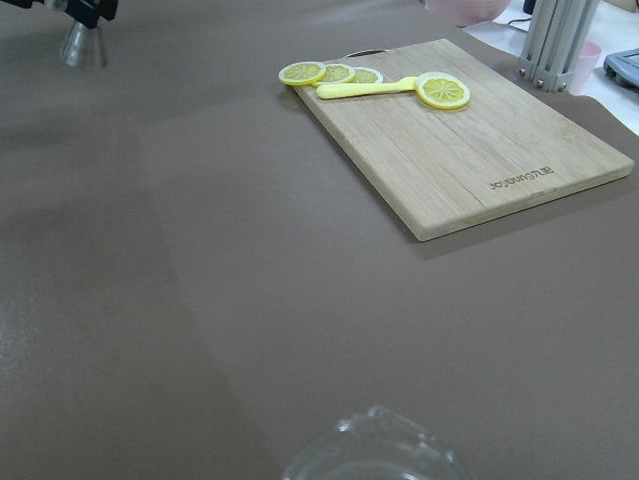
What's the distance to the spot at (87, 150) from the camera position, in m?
approximately 0.526 m
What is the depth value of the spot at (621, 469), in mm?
approximately 283 mm
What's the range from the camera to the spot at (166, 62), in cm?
approximately 68.2 cm
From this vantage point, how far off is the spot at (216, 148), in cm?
approximately 52.7 cm
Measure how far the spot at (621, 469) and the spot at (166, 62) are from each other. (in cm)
approximately 66.6 cm
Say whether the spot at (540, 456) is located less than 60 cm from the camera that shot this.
yes
